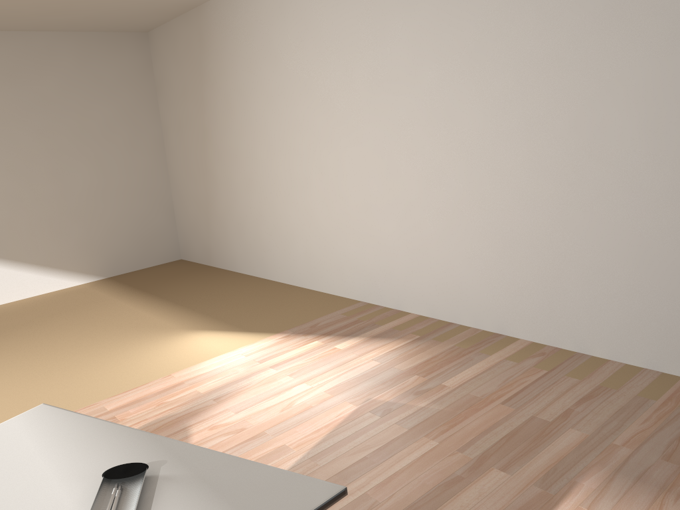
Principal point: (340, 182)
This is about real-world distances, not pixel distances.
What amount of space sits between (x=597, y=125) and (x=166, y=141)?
5.04 meters

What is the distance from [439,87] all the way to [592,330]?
1.59 m

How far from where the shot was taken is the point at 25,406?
3.25 metres

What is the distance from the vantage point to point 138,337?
4206 mm

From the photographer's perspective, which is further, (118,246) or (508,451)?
(118,246)

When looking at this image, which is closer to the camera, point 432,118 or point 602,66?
point 602,66

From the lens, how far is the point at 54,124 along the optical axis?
19.7 ft

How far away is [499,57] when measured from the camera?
318cm

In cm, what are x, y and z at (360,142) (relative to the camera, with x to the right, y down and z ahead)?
(15, -29, 415)

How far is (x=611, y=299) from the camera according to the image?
2905mm

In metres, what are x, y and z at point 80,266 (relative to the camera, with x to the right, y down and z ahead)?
(-2.73, 0.88, 6.16)

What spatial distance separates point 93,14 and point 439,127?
3.67 metres

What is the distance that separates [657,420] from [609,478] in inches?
18.9

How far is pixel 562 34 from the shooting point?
2.89 metres

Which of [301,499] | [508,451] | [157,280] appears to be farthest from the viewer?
[157,280]

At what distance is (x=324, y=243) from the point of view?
4664 mm

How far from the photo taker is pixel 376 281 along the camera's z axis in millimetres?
4251

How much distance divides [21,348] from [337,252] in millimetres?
2420

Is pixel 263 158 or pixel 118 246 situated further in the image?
pixel 118 246

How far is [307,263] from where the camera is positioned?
4891 mm

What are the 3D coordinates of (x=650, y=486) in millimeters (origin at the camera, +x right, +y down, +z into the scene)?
(1054, 1031, 1983)

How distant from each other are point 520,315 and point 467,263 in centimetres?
43

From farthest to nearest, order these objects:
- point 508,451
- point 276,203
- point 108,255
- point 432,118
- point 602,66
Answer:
point 108,255, point 276,203, point 432,118, point 602,66, point 508,451
